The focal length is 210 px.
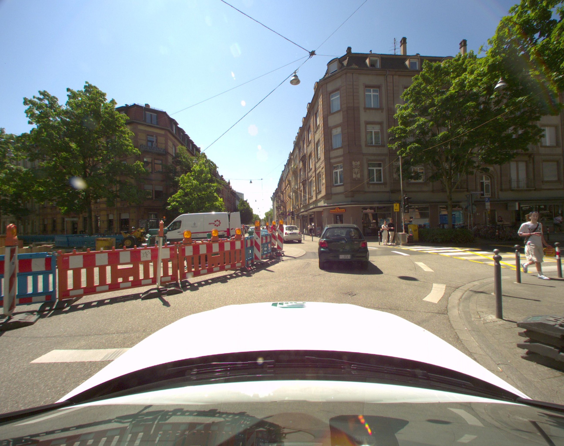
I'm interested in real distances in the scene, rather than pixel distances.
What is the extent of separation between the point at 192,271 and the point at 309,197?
27.6 m

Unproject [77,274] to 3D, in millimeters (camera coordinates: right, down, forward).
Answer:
(-7167, 1797, 7253)

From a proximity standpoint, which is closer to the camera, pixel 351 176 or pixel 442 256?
pixel 442 256

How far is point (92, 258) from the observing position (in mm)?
4741

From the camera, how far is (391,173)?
19.8m

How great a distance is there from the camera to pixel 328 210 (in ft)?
68.8

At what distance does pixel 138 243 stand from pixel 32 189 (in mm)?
13798

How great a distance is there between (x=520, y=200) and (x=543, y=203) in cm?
388

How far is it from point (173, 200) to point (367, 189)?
77.8 ft

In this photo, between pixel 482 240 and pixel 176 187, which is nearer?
pixel 482 240

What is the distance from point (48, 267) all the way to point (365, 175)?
65.9 feet

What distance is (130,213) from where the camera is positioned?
97.1ft

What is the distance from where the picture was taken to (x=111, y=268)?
8209mm

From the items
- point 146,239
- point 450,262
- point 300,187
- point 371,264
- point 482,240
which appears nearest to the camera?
point 371,264

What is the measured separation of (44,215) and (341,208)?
4877 centimetres

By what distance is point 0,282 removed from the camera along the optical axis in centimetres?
640

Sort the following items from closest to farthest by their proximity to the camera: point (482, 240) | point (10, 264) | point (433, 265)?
point (10, 264) → point (433, 265) → point (482, 240)

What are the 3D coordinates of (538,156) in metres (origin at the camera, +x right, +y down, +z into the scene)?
(24.98, -6.41, 20.85)

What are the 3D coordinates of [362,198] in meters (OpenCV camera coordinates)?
(7.10, -2.09, 19.50)

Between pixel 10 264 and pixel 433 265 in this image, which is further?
pixel 433 265

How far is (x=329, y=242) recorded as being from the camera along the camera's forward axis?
6.81m

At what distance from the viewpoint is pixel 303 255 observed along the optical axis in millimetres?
9953

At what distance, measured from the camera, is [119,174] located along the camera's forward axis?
82.7 ft
